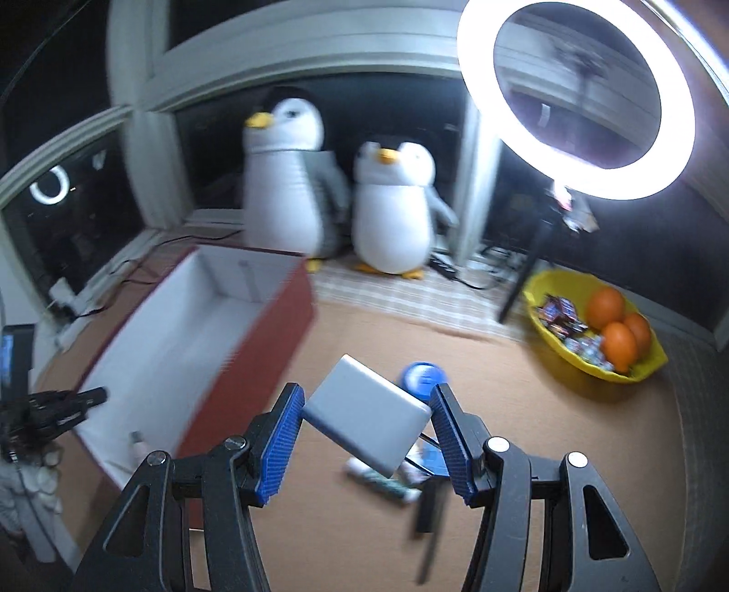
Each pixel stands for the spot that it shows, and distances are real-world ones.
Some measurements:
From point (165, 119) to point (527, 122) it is 727 mm.
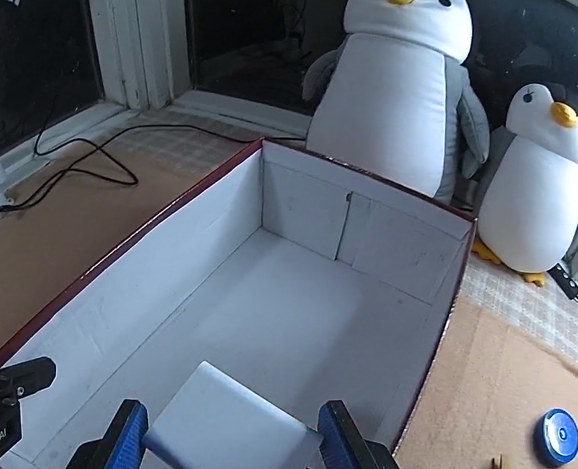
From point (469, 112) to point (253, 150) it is 226 mm.
